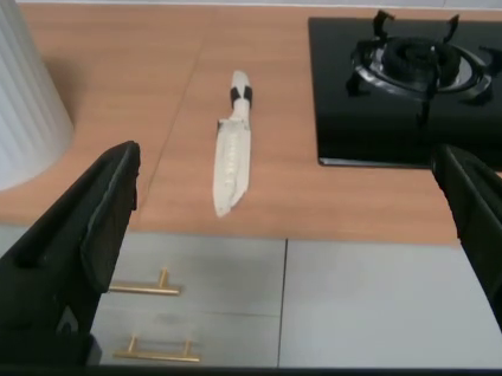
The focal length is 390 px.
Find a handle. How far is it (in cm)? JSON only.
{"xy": [171, 291], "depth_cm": 54.8}
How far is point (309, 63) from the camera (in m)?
0.619
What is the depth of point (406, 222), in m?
0.408
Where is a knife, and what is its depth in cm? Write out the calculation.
Position in the image: (233, 128)
Opposite edges: (217, 142), (250, 145)
Size in the image = √((250 − 217)² + (145 − 142)²) = 33 px
True size ≈ 3.9 cm
Distance from the camera = focal length × true size / size in the image = 390 × 3.9 / 33 = 46.1 cm
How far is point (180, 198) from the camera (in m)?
0.420
